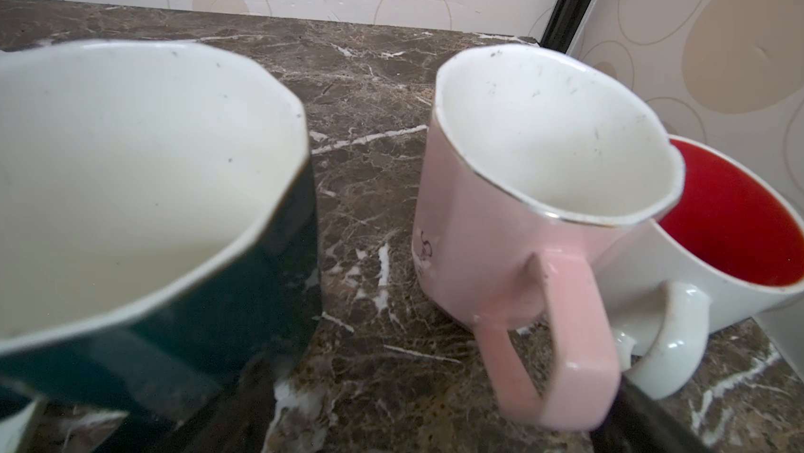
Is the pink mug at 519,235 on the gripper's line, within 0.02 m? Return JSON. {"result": false}
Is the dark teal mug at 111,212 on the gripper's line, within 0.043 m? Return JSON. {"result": false}
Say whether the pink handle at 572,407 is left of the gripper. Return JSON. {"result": false}
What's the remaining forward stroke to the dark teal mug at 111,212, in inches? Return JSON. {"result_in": 1.0}
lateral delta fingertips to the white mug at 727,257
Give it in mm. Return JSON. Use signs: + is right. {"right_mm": 159}
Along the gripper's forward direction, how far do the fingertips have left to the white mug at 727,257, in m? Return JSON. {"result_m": 0.073}
